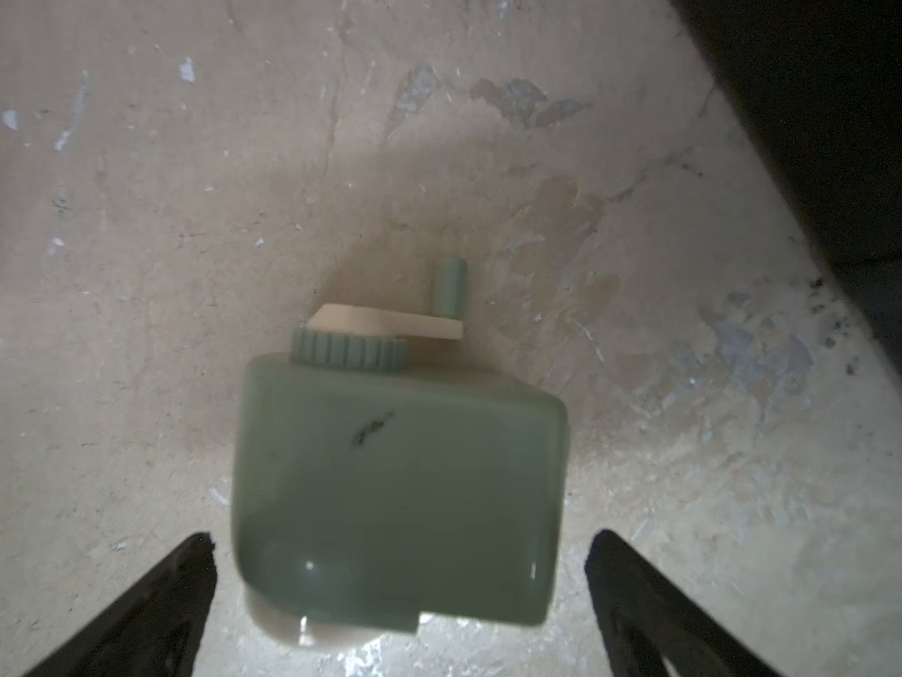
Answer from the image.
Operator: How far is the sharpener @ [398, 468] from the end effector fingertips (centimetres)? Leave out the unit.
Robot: 2.5
